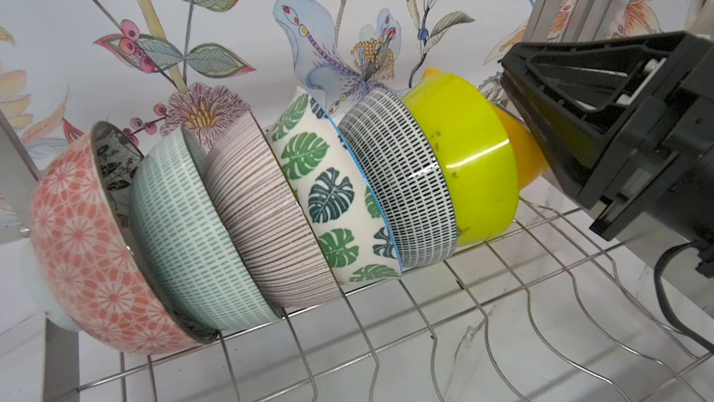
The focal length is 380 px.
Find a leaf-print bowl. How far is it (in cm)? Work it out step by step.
Pixel: (343, 209)
Edge pixels: (290, 103), (375, 278)
Apparent size = √((375 - 290)² + (278 - 103)²) = 195 px
Real size ≈ 9.8 cm
Distance from the camera = focal length × real size / apparent size = 380 × 9.8 / 195 = 19.1 cm
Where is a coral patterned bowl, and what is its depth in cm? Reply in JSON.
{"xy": [89, 258], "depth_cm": 14.4}
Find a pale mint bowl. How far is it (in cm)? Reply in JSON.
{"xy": [182, 235], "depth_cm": 16.0}
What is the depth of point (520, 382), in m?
0.252
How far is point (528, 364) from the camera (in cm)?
26.1
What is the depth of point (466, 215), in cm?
22.3
